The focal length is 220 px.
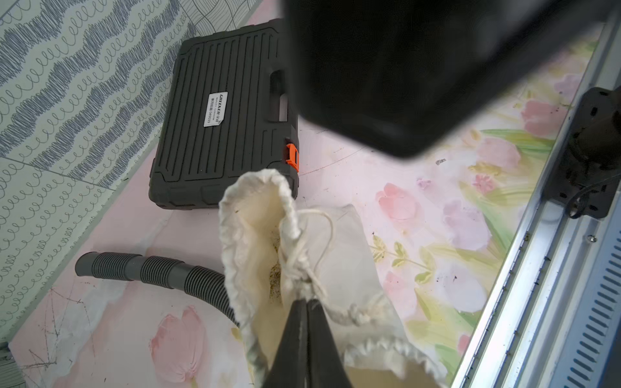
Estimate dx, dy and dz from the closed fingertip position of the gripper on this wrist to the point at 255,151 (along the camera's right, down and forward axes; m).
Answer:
(-0.087, -0.111, 0.278)

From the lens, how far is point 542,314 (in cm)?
29.7

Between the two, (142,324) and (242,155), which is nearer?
(242,155)

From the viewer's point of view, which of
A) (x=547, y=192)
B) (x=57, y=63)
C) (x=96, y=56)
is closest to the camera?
(x=547, y=192)

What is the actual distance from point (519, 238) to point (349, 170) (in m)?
0.272

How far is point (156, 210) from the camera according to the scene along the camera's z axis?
47.7cm

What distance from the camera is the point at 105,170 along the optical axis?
501 millimetres

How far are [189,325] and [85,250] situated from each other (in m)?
0.318

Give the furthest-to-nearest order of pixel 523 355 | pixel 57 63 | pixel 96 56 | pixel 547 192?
pixel 96 56 → pixel 57 63 → pixel 547 192 → pixel 523 355

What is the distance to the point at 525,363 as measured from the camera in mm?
286

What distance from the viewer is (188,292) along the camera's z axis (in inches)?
14.62

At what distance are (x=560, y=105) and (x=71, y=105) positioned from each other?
86.7cm

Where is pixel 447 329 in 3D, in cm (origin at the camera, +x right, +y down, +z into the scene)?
(20.3, 19.0, 31.4)

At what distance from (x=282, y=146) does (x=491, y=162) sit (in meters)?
0.351

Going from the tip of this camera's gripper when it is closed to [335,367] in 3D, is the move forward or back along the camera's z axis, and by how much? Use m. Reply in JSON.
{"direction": "back", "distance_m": 0.035}

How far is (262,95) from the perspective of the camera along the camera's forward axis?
1.331 ft

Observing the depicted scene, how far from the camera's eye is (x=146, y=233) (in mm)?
466

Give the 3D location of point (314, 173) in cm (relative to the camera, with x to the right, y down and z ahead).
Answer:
(1.5, -2.8, 42.4)

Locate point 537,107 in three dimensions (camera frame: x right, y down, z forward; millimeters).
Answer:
(397, -131, 373)

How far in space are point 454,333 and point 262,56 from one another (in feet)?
1.789

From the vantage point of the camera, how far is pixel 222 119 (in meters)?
0.408

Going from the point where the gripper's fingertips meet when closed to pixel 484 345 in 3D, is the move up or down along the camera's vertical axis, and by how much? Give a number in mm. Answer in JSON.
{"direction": "down", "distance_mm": 153}

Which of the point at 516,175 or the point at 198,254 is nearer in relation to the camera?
the point at 516,175

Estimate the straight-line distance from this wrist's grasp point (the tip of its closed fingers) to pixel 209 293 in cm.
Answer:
32.7

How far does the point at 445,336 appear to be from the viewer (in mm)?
312

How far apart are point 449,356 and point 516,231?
200 mm

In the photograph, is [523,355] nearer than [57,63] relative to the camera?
Yes
